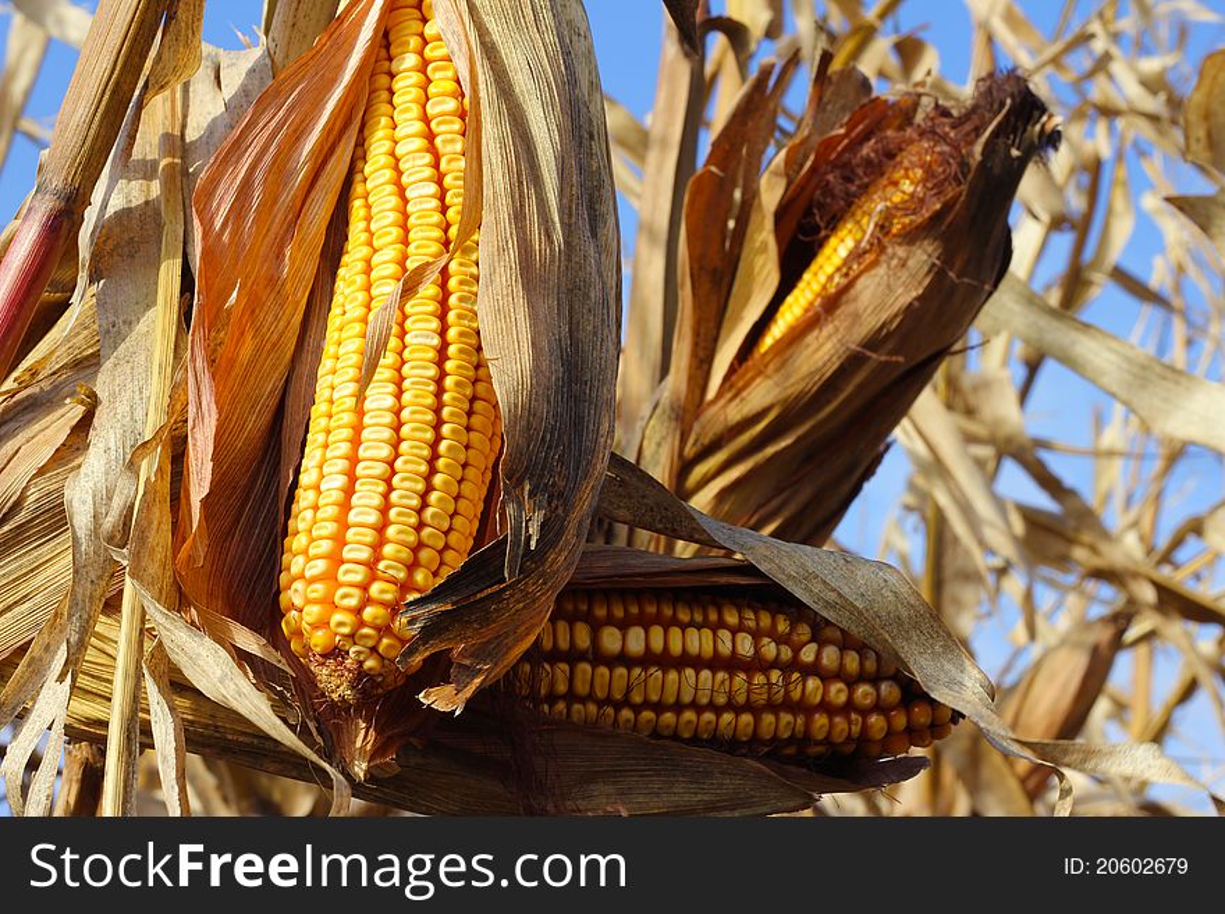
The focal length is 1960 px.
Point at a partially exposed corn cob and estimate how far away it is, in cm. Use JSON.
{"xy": [724, 674], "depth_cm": 56.7}
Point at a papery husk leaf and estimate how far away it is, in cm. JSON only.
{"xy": [856, 348], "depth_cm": 68.2}
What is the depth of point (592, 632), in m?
0.558
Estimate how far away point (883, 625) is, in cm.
56.7
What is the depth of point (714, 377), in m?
0.710
